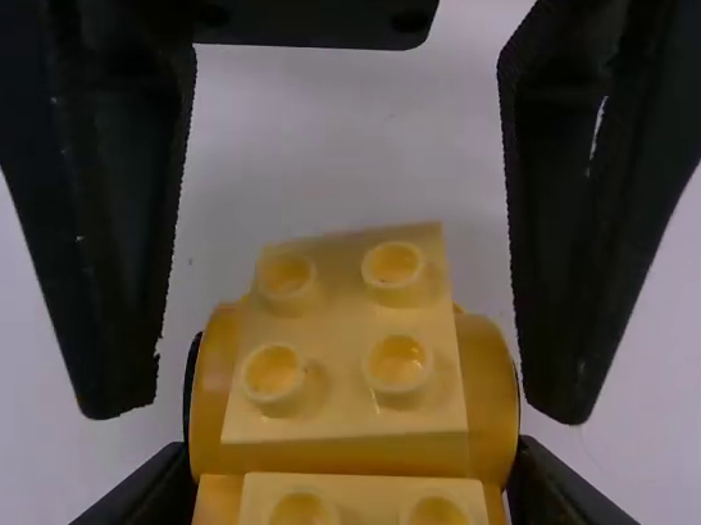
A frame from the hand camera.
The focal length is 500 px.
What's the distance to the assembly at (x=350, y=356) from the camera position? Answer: 2.8in
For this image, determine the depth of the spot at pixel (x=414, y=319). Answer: 3.0in
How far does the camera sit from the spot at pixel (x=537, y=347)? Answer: 3.1in
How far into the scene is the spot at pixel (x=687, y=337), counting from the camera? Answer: 5.5in
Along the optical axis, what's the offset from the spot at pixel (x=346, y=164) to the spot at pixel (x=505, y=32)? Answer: 3.4in
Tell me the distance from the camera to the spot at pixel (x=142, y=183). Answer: 3.2in
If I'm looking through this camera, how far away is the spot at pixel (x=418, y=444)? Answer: 2.6in
